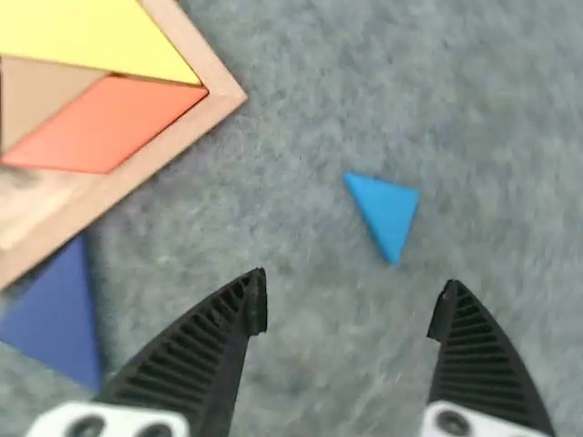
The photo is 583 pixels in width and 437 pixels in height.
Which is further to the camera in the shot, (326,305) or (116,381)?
(326,305)

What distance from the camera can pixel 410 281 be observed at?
201 mm

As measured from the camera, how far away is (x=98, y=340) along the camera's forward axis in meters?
0.173

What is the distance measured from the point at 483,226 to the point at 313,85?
0.353 feet

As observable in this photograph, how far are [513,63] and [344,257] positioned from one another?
0.117 m

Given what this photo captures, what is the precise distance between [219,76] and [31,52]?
6.4 centimetres

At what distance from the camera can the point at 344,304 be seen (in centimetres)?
19.5

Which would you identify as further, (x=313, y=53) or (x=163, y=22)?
(x=313, y=53)

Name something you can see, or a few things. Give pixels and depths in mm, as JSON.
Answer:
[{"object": "small light-blue triangle", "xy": [383, 211], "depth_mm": 182}, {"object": "dark-blue triangle", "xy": [57, 313], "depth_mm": 159}, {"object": "wooden tray", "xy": [219, 98], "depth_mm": 156}, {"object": "worktop", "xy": [510, 110], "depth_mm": 194}]

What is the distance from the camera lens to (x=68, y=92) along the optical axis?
5.75 inches

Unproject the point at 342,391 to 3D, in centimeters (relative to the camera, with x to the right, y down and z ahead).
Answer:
(2.7, 8.7, 20.3)

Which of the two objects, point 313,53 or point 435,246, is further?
point 435,246

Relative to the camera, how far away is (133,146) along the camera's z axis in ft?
0.500

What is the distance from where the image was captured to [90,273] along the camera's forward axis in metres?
0.167

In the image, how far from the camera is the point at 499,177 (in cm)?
19.9

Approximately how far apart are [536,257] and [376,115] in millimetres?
114

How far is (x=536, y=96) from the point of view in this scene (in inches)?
7.66

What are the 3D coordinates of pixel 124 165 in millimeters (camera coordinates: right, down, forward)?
(-60, -18, 154)
